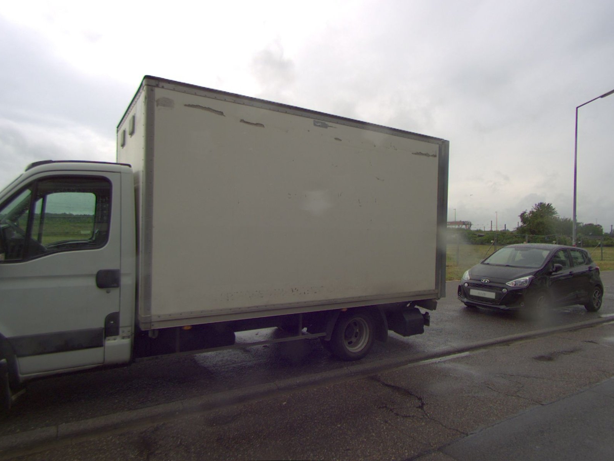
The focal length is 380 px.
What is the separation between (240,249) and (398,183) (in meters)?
2.44

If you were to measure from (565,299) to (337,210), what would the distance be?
6.82 meters

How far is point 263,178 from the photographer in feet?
13.2

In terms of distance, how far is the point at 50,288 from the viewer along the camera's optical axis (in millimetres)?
3073

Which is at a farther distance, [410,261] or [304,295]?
[410,261]

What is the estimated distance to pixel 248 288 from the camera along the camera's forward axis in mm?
3924

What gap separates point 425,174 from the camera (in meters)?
5.45

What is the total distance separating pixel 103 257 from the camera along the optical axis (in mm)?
3292

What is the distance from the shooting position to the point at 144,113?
3392 mm

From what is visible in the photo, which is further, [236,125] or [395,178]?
[395,178]

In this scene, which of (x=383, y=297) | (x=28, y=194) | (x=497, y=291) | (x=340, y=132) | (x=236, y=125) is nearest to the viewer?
(x=28, y=194)

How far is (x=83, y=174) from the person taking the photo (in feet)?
10.8

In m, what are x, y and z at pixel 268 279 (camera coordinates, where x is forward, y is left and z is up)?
(4.07, 0.42, -0.51)

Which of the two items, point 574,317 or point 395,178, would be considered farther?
point 574,317

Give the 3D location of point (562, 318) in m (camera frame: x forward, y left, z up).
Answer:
(7.93, -5.19, -1.72)

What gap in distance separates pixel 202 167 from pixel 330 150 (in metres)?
1.59

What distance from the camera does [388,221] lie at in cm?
506

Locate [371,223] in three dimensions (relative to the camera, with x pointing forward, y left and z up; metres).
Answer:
(4.89, -0.82, 0.08)

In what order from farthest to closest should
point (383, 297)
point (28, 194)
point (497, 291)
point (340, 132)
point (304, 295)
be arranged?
point (497, 291) > point (383, 297) > point (340, 132) > point (304, 295) > point (28, 194)

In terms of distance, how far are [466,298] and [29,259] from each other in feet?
25.6

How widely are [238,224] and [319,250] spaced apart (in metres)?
1.05

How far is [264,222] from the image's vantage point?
4.03 m

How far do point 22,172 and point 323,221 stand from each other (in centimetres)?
294
